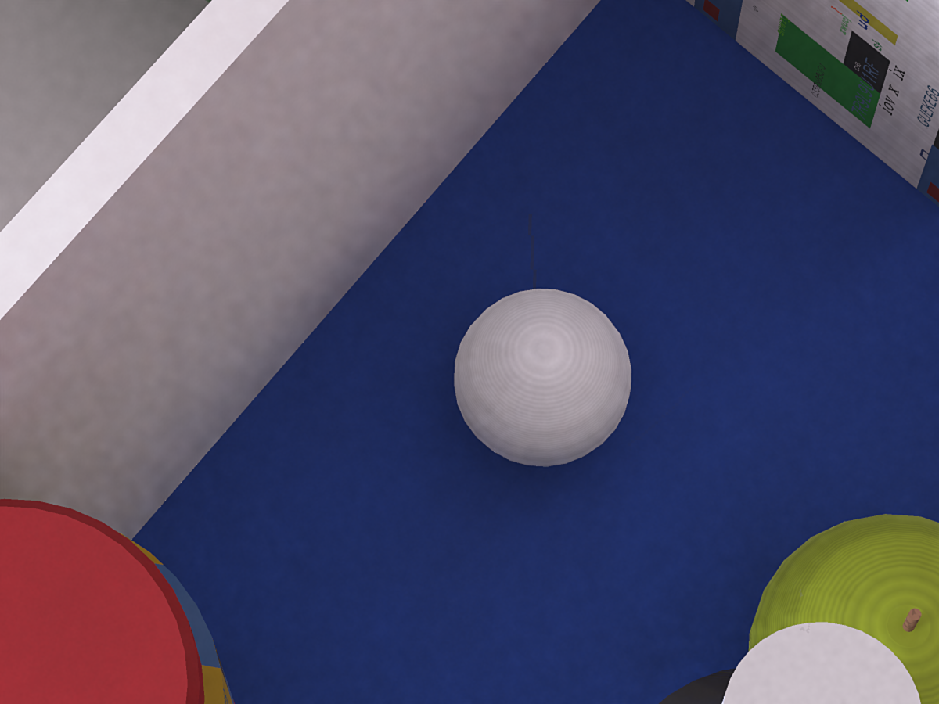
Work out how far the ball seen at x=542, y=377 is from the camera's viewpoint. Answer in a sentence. In this image, the depth of the ball seen at x=542, y=377 is roughly 70 cm.
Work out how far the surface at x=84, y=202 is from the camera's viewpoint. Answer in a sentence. In this image, the depth of the surface at x=84, y=202 is roughly 57 cm.
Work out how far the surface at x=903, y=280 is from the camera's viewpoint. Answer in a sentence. In this image, the depth of the surface at x=903, y=280 is roughly 74 cm.
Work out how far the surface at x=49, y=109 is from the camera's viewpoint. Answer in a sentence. In this image, the depth of the surface at x=49, y=109 is roughly 75 cm.
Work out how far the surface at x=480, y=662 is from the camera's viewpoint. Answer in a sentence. In this image, the depth of the surface at x=480, y=662 is roughly 71 cm.
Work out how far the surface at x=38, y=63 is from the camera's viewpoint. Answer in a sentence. In this image, the depth of the surface at x=38, y=63 is roughly 76 cm.
